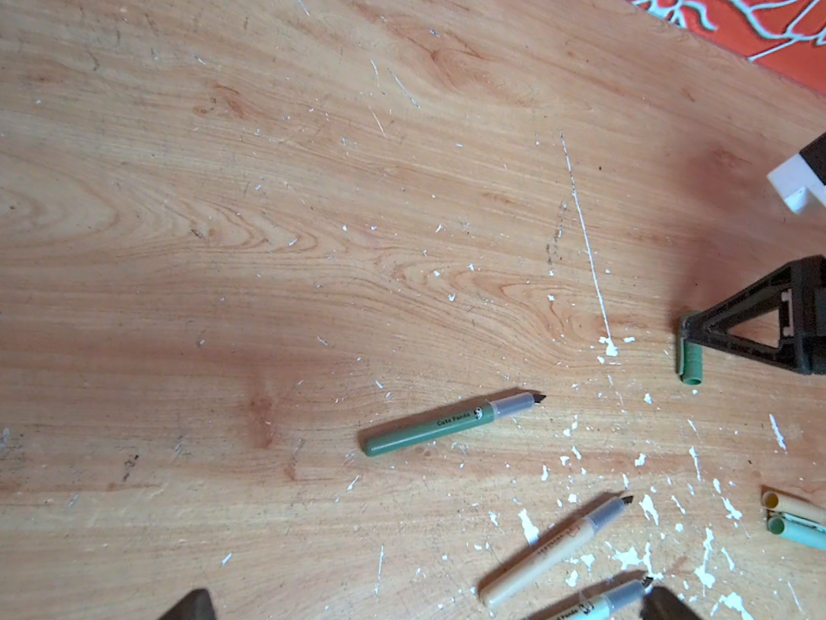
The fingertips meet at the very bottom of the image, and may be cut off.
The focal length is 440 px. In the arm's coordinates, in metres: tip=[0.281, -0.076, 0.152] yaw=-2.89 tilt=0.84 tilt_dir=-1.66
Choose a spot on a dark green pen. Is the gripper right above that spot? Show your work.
Dark green pen: pixel (491, 410)
Going straight down, the gripper lands at: (323, 557)
Error right in the picture: about 0.092 m
Error up in the picture: about 0.074 m
Picture right, in the arm's axes = (cos(yaw), sin(yaw)) = (cos(-2.89), sin(-2.89)) = (-0.969, -0.249)
Picture up, in the arm's axes = (-sin(yaw), cos(yaw)) = (0.249, -0.969)
Move = error right * picture right + error up * picture up = 0.092 * (-0.969, -0.249) + 0.074 * (0.249, -0.969) = (-0.071, -0.095) m
Target = tip + move = (0.281, -0.076) + (-0.071, -0.095) = (0.210, -0.171) m
Distance to move = sqrt((-0.071)^2 + (-0.095)^2) = 0.119 m
Lined up (within 0.02 m)? 0.119 >= 0.02, so no
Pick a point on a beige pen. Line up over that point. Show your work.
Beige pen: pixel (577, 534)
Going straight down, the gripper lands at: (323, 557)
Error right in the picture: about 0.148 m
Error up in the picture: about 0.007 m
Picture right, in the arm's axes = (cos(yaw), sin(yaw)) = (cos(-2.89), sin(-2.89)) = (-0.969, -0.249)
Picture up, in the arm's axes = (-sin(yaw), cos(yaw)) = (0.249, -0.969)
Move = error right * picture right + error up * picture up = 0.148 * (-0.969, -0.249) + 0.007 * (0.249, -0.969) = (-0.142, -0.044) m
Target = tip + move = (0.281, -0.076) + (-0.142, -0.044) = (0.139, -0.120) m
Distance to move = sqrt((-0.142)^2 + (-0.044)^2) = 0.149 m
Lined up to begin with (within 0.02 m)? 0.149 >= 0.02, so no
